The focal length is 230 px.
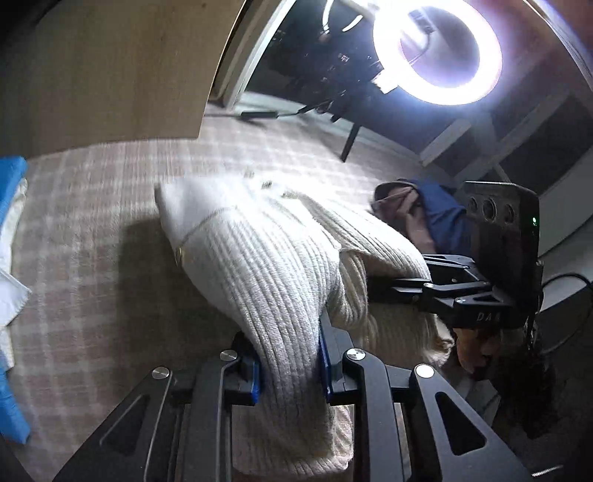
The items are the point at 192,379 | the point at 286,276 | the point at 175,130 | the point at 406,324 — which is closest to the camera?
the point at 192,379

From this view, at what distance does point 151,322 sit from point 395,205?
1.294ft

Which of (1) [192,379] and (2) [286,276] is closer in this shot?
(1) [192,379]

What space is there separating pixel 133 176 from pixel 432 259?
0.340 metres

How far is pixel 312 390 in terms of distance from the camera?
8.1cm

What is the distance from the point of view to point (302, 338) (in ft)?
0.279

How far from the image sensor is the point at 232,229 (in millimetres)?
104

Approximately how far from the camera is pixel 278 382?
0.252 ft

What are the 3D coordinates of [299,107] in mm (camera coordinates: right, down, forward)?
(11, -338, 469)

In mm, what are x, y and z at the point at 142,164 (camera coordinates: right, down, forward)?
(-194, -108, 227)

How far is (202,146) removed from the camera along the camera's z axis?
0.948 ft

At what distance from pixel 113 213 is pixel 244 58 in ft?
1.091

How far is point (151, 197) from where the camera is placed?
0.715ft

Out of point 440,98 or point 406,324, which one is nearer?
point 406,324

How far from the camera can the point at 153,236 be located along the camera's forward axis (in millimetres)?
202

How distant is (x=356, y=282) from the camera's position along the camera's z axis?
13.2 cm

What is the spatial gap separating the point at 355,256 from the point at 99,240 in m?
0.237

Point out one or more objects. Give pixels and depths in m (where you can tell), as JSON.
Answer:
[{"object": "ring light", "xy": [437, 52]}, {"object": "checked cloth", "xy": [93, 230]}, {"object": "cream ribbed cardigan", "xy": [259, 267], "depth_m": 0.093}]
